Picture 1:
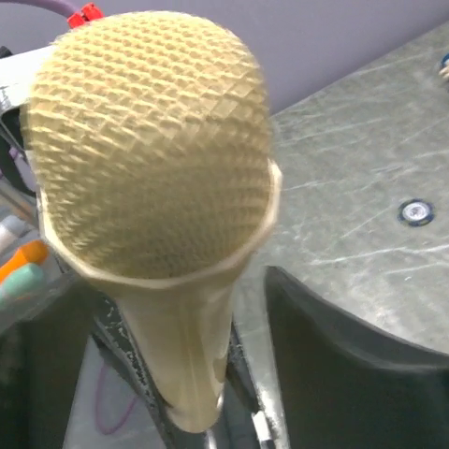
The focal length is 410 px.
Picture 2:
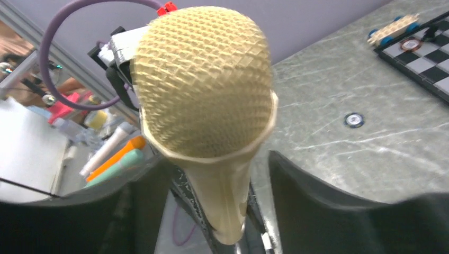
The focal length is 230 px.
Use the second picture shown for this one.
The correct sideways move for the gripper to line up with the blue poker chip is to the right.
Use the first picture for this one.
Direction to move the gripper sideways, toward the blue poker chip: right.
